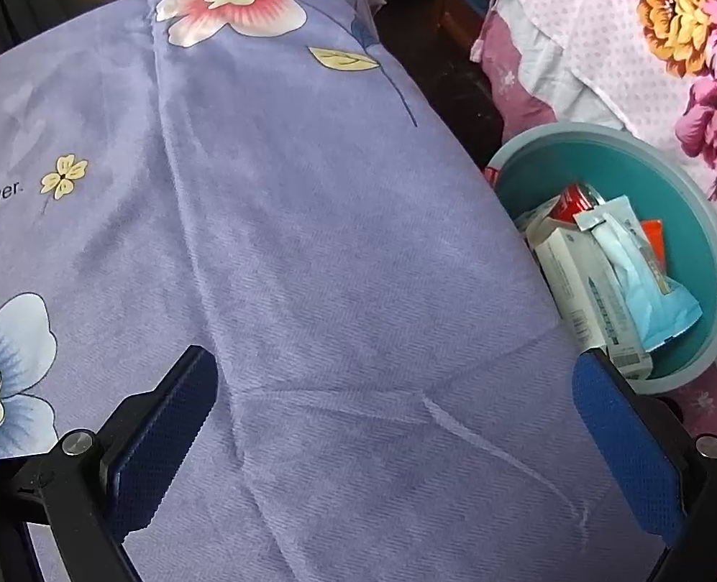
camera-to-purple cloth at (232, 224) distance	22.6 cm
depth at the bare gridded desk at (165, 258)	Not visible
the teal round bin at (709, 259) z-depth	29.1 cm
